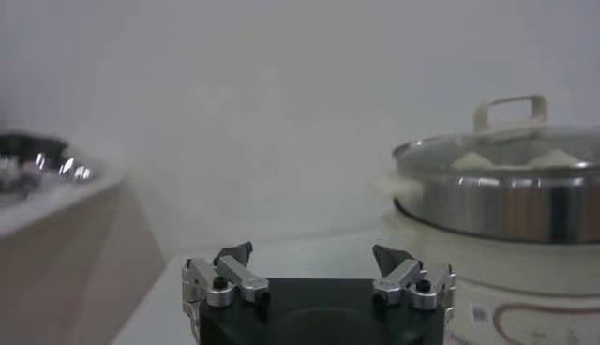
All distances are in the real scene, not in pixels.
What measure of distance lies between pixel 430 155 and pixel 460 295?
218 millimetres

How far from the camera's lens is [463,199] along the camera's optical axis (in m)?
0.318

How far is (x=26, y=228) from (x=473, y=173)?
34.74 inches

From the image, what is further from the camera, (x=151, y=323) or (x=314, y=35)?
(x=314, y=35)

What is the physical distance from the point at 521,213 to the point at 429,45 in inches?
19.09

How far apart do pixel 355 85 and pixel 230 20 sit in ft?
0.958

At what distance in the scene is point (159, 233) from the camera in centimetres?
71.0

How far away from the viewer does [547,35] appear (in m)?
0.655

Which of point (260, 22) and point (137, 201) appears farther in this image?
point (137, 201)

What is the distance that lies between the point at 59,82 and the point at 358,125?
0.634m

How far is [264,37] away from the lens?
635 millimetres

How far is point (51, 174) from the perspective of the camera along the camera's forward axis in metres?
0.599

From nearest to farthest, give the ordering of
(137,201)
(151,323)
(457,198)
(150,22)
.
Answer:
1. (457,198)
2. (151,323)
3. (150,22)
4. (137,201)

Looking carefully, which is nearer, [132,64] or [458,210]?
[458,210]

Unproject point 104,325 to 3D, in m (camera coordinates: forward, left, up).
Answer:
(0.755, 0.487, -0.375)

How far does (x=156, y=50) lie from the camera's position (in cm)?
62.8

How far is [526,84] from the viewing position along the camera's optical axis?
0.675 meters

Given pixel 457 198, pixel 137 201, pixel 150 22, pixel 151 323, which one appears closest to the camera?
pixel 457 198

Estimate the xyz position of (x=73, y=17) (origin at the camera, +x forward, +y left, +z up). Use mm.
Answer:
(608, 454, 311)

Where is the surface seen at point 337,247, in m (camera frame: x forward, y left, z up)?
(0.667, -0.077, -0.158)

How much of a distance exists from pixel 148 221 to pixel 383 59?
0.635 metres

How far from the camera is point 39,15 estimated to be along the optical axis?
0.605m

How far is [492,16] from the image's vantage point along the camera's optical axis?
64.6 cm
